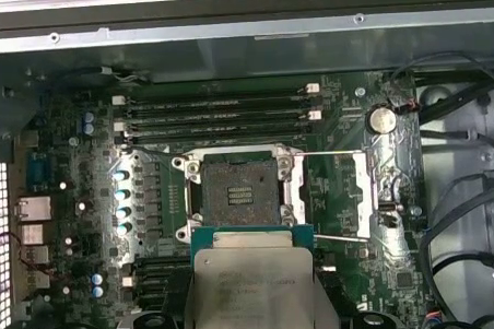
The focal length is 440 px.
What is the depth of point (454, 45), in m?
0.281
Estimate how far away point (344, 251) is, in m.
0.331
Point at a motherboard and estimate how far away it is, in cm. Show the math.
Location: (136, 164)
Endpoints: (19, 206), (420, 200)
Span in the image = √((420 − 19)² + (206 − 200)²) = 401 px
True span ≈ 29.9 cm
Distance from the camera = focal length × true span ÷ span in the image = 440 × 29.9 ÷ 401 = 32.8 cm
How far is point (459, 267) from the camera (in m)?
0.341
